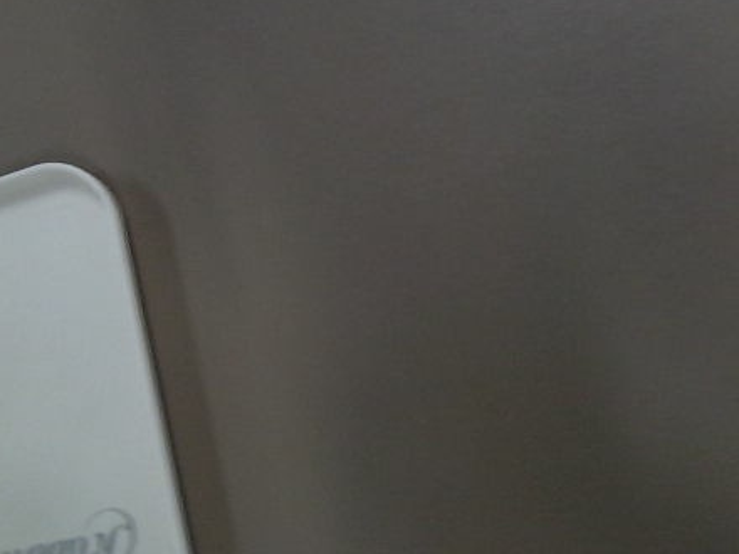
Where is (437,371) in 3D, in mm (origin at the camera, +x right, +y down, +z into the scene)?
(28, 39, 319)

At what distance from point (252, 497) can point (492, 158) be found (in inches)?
7.00

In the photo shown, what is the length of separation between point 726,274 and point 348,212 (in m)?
0.151

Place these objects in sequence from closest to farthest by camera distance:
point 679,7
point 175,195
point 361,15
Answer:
point 679,7, point 361,15, point 175,195

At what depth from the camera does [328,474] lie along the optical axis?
33.2 cm

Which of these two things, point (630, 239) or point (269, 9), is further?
point (269, 9)

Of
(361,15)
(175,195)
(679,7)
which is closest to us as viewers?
(679,7)

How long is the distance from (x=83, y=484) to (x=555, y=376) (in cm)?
21.8

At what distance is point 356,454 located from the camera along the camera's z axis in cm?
32.9

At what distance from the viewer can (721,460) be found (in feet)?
0.955

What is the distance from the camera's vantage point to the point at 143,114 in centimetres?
35.2

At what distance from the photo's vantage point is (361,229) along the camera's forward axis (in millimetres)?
327

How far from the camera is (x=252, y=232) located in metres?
0.339

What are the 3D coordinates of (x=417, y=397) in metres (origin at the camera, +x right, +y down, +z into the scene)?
(0.020, 0.050, 0.322)

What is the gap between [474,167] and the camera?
0.314m

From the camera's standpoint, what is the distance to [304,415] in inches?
13.17

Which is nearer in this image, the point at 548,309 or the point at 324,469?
the point at 548,309

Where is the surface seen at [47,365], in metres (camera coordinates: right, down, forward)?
(-0.149, 0.041, 0.366)

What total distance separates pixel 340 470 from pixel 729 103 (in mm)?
213

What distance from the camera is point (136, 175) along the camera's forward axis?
0.353 m

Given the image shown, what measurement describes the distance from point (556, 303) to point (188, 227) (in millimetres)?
163

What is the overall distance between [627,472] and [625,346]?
0.049m
